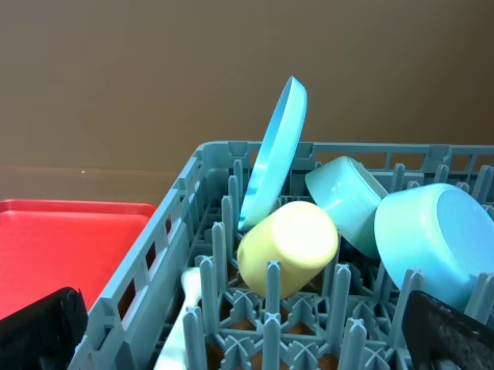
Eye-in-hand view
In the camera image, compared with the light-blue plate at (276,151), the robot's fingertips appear lower.
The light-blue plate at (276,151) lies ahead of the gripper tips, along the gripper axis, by 242 millimetres.
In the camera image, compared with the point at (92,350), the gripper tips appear higher.
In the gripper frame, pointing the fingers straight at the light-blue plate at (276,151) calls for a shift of 33 millimetres right and 40 millimetres down.
